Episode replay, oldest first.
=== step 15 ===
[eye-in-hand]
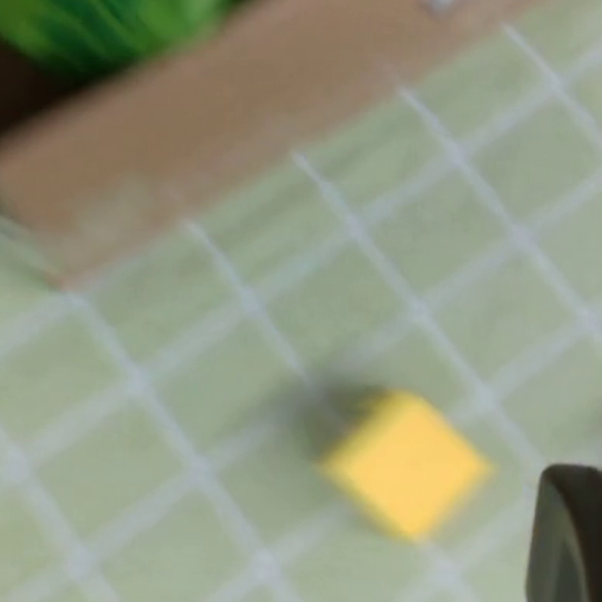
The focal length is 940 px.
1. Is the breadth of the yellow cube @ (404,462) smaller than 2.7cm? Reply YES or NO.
NO
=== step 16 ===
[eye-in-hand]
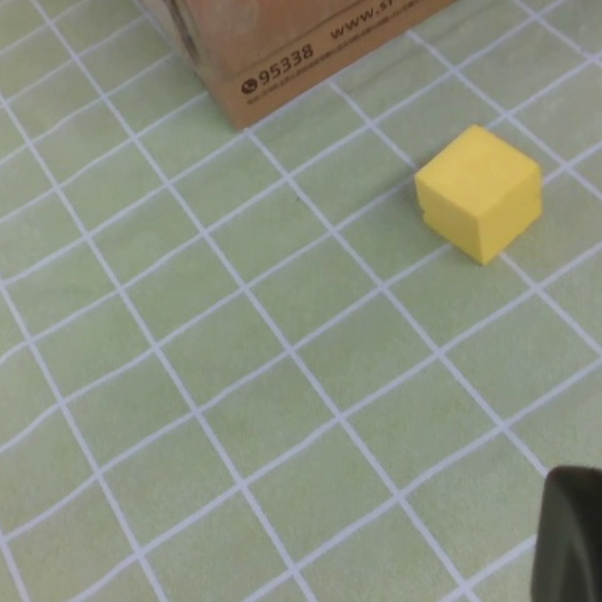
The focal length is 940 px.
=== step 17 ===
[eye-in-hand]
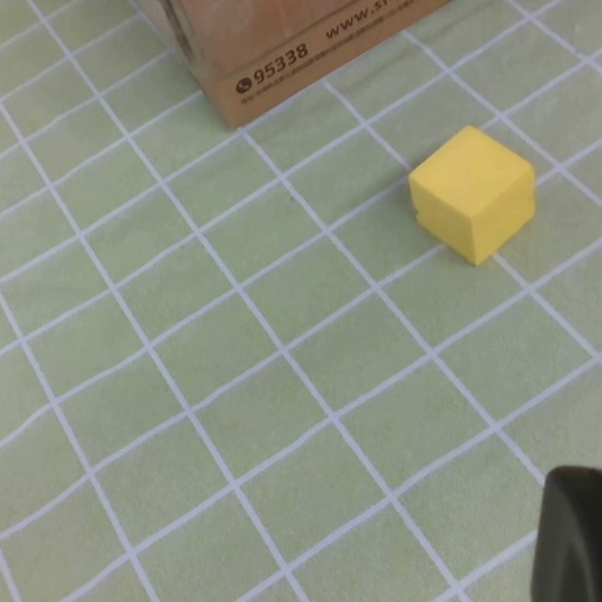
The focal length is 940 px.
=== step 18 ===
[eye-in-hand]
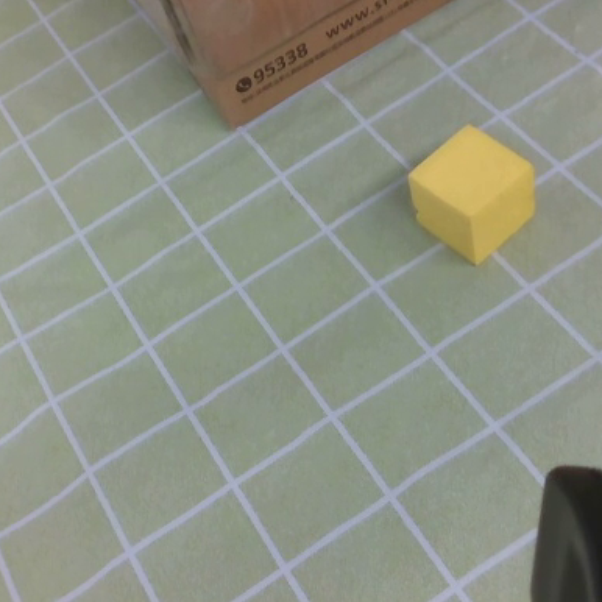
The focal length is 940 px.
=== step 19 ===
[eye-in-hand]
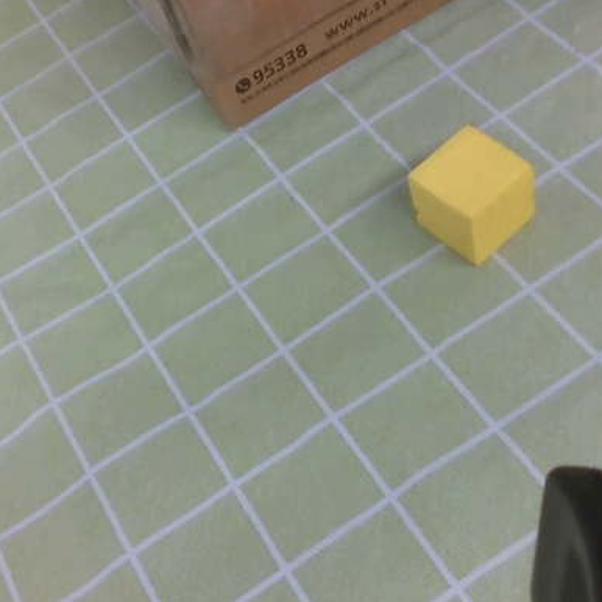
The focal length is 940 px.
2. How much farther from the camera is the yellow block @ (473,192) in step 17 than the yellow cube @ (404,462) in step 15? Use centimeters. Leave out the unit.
8
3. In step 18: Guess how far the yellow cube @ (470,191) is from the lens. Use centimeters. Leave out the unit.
38
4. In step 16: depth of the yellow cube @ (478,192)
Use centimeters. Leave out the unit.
38
